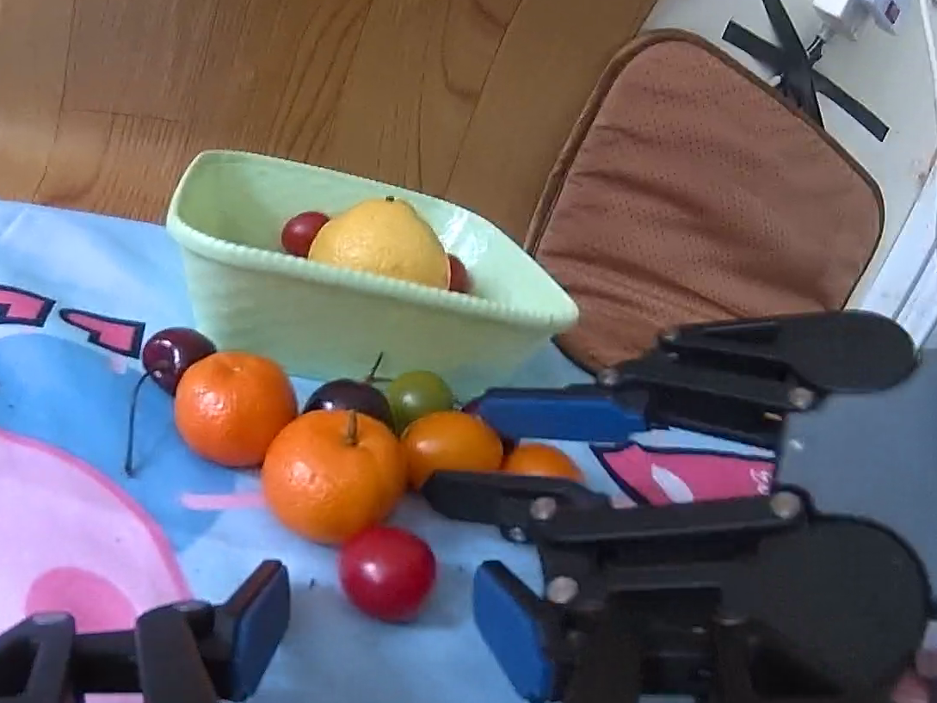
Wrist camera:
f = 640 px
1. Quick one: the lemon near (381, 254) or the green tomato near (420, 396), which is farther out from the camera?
The lemon.
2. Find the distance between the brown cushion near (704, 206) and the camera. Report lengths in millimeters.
430 millimeters.
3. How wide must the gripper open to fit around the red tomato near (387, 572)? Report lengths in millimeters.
27 millimeters.
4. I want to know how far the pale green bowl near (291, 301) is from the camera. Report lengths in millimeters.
219 millimeters.
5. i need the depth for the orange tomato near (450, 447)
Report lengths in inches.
7.7 inches.
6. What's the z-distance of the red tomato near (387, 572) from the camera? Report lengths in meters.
0.160 meters.
